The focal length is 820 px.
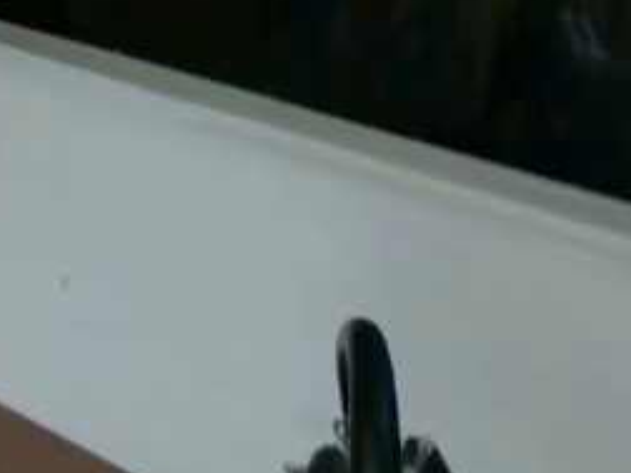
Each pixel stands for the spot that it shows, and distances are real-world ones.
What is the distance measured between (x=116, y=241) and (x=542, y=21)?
1.314 ft

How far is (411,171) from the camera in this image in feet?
1.87

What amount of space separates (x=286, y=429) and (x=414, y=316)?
0.538 feet

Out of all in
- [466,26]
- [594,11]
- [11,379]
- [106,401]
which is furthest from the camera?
[11,379]

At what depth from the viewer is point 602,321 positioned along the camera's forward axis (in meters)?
0.53

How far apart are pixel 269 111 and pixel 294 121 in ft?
0.08

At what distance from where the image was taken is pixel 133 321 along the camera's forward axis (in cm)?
73.4

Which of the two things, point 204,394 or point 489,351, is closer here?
point 489,351

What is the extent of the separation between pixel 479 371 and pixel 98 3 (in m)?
0.47

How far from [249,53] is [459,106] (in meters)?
0.19

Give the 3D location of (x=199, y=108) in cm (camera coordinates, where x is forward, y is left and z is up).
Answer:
(64.5, 9.0, 10.1)

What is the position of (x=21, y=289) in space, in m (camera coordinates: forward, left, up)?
(0.796, 0.280, -0.050)

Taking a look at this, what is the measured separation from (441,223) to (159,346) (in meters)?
0.30

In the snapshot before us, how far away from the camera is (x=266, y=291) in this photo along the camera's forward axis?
657 millimetres

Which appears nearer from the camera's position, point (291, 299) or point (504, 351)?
point (504, 351)

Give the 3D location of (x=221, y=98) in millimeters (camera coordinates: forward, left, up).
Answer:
(652, 73, 110)

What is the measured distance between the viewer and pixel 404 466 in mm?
85

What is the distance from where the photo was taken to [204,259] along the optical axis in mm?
679

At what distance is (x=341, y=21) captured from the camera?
2.071 ft

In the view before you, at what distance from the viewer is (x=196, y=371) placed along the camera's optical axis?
0.71 meters

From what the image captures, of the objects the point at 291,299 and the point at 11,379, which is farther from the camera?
the point at 11,379

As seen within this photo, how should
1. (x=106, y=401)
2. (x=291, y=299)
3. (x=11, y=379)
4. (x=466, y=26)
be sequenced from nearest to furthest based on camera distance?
(x=466, y=26), (x=291, y=299), (x=106, y=401), (x=11, y=379)

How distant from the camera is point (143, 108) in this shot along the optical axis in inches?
26.42
